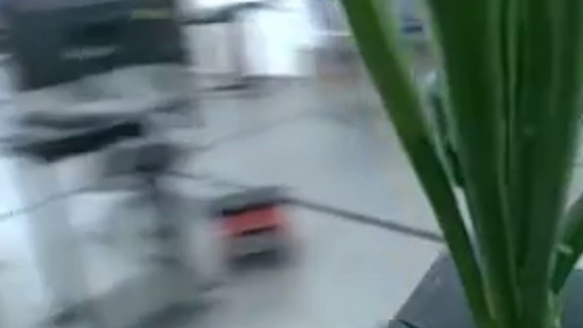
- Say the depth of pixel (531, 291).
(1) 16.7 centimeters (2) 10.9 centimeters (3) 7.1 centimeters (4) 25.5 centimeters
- 3
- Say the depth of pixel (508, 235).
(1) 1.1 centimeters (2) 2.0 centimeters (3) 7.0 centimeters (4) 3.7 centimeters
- 3
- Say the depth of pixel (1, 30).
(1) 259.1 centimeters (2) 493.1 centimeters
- 1
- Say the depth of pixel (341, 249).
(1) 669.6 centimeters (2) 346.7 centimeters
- 2
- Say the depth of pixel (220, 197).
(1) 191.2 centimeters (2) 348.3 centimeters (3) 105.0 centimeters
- 2
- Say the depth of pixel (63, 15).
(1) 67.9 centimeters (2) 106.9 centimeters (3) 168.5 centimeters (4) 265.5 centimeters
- 4
